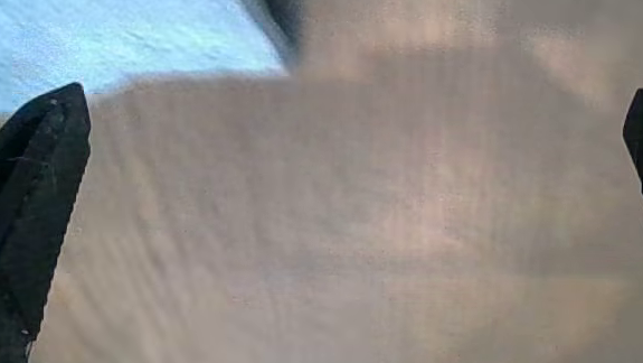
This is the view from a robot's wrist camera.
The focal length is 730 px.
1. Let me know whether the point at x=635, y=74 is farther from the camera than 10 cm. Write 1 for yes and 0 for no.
1
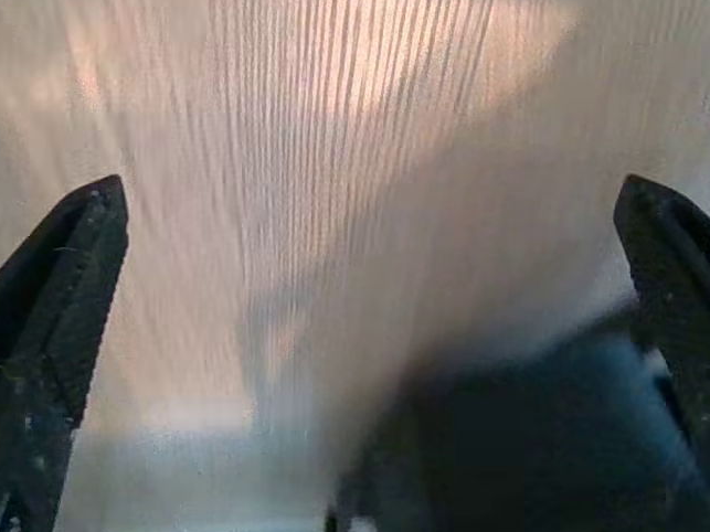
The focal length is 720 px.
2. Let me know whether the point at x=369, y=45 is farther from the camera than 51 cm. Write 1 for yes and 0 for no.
0
